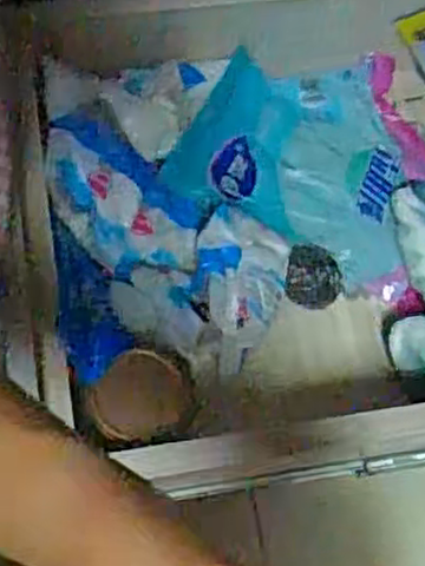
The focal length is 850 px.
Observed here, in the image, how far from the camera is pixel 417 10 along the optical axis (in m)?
0.736

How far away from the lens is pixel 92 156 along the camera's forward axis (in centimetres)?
64.7

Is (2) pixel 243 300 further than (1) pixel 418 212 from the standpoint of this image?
No

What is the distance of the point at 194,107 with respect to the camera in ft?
2.323

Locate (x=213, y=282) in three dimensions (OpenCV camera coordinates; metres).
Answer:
(0.000, -0.001, 0.648)

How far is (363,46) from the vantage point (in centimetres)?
76.8

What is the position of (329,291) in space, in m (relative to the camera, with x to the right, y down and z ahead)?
(0.096, 0.006, 0.702)

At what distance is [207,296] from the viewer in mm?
650

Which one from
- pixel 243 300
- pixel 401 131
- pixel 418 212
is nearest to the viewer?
pixel 243 300

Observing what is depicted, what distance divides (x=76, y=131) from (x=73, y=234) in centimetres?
7.8

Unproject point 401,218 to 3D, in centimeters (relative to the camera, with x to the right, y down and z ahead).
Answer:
(16.0, -5.5, 72.3)

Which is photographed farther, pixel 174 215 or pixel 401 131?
pixel 401 131

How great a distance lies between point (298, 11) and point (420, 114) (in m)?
0.181

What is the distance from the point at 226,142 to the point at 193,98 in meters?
0.046

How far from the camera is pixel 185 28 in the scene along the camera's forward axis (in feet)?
2.343

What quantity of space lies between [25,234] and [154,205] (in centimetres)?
18.3

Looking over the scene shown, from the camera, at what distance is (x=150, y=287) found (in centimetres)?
66.1

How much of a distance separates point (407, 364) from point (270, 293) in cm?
12.8

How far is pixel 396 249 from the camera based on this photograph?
72.7 centimetres

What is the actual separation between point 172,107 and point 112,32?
0.089 meters

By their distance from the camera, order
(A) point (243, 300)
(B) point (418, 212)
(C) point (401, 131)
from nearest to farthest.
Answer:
1. (A) point (243, 300)
2. (B) point (418, 212)
3. (C) point (401, 131)

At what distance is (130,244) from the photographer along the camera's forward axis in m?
0.679
